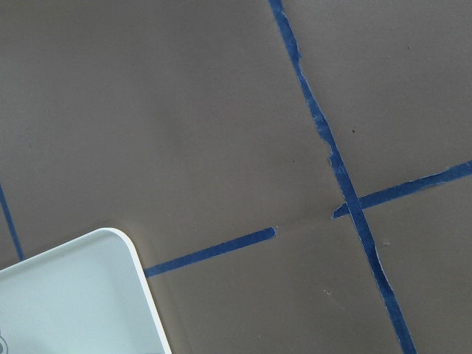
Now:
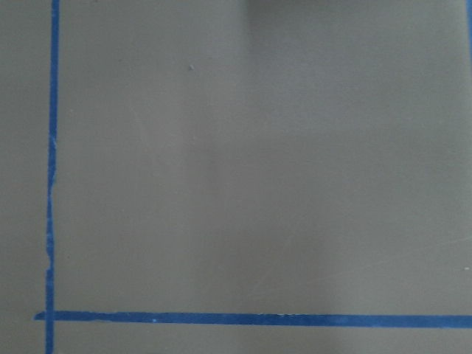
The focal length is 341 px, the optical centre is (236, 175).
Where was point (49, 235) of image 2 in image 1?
[316, 117]
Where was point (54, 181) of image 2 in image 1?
[299, 54]
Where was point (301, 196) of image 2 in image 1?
out of view
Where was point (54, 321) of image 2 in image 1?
[364, 210]
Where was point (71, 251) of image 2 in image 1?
[355, 123]
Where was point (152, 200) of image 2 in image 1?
[449, 15]
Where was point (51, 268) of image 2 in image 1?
[334, 153]
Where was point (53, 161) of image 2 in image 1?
[290, 33]
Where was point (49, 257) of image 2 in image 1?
[326, 141]
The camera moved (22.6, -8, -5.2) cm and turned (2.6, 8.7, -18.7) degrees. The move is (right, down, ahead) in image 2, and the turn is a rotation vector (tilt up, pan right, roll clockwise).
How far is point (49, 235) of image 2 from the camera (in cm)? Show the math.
In image 1: (316, 117)
Lens distortion: small
Corrected for the turn = (316, 117) rotated by (-2.6, -8.7, 18.7) degrees = (275, 153)
Parallax in x = 275 − 49 = 226 px
Pixels from centre = 275 − 236 = 39 px
Depth = (focal length × move right − pixels from centre × move ahead) ÷ parallax = (341 × 22.6 − 39 × (-5.2)) ÷ 226 = (7706.6 − (-202.8)) ÷ 226 = 7909.4 ÷ 226 = 35.0 cm
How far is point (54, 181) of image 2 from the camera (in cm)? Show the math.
In image 1: (299, 54)
Lens distortion: small
Corrected for the turn = (299, 54) rotated by (-2.6, -8.7, 18.7) degrees = (278, 91)
Parallax in x = 278 − 54 = 224 px
Pixels from centre = 278 − 236 = 42 px
Depth = (focal length × move right − pixels from centre × move ahead) ÷ parallax = (341 × 22.6 − 42 × (-5.2)) ÷ 224 = (7706.6 − (-218.4)) ÷ 224 = 7925 ÷ 224 = 35.4 cm
